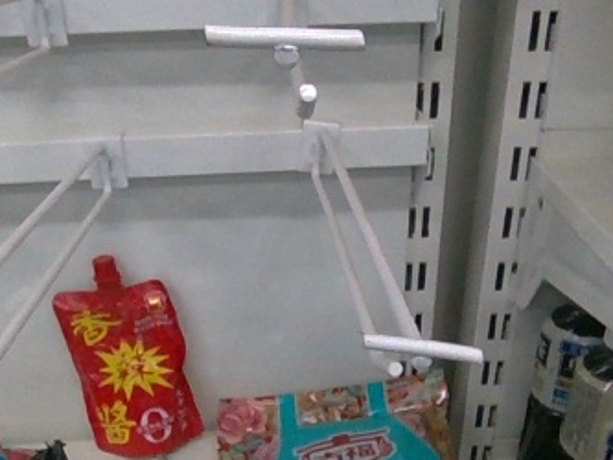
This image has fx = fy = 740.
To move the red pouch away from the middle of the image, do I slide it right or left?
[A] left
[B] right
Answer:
A
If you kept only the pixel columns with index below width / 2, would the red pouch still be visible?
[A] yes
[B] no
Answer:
A
